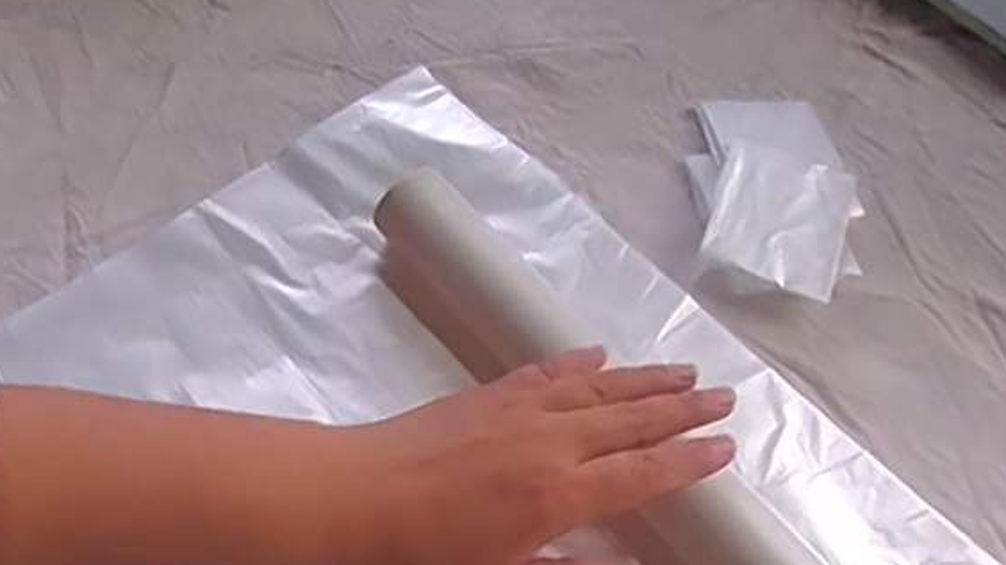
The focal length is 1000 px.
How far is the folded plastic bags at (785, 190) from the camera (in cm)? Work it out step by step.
Edges: (774, 101), (774, 290)
Physical size ~ 9.8 cm
Size in pixels = 290 - 101 = 189 px
Depth = focal length * physical size / size in pixels = 1000 * 9.8 / 189 = 51.9 cm
